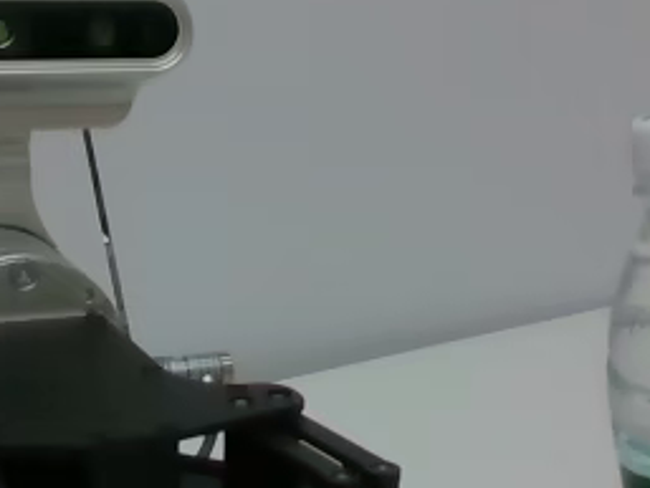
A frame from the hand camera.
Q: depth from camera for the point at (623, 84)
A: ~92 cm
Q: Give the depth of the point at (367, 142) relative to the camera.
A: ~89 cm
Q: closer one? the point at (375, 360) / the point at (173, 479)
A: the point at (173, 479)
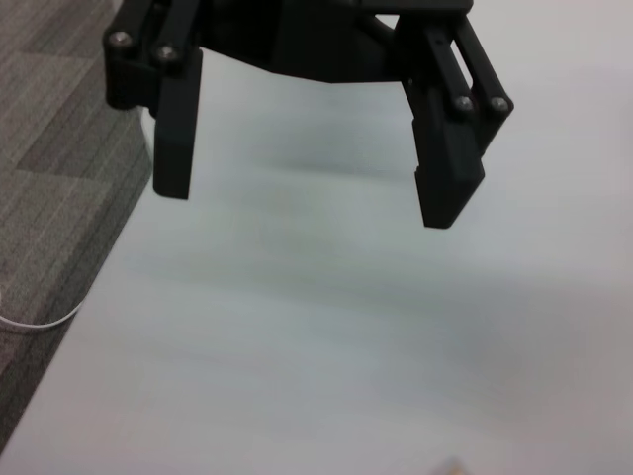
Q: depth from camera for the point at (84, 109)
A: ~159 cm
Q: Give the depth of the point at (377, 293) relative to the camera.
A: ~26 cm
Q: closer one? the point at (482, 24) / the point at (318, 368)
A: the point at (318, 368)
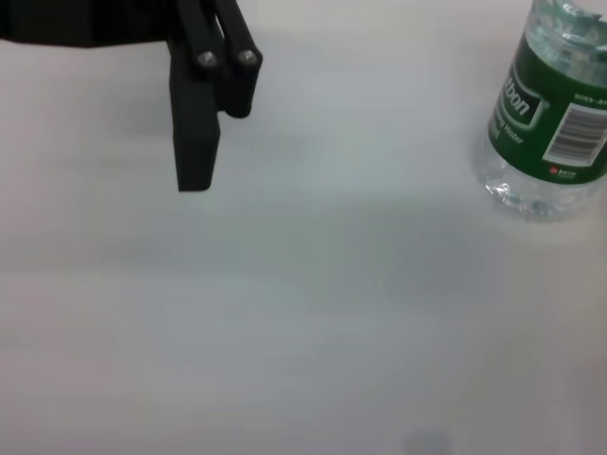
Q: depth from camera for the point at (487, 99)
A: ~34 cm
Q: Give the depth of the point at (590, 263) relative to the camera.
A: ~27 cm
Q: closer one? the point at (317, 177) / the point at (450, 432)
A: the point at (450, 432)
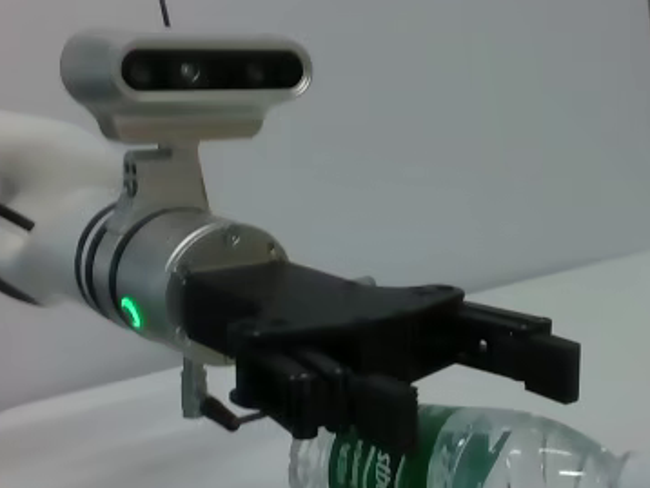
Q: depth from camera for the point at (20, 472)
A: ~70 cm
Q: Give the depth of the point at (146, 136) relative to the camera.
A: ~45 cm
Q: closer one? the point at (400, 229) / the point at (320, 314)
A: the point at (320, 314)
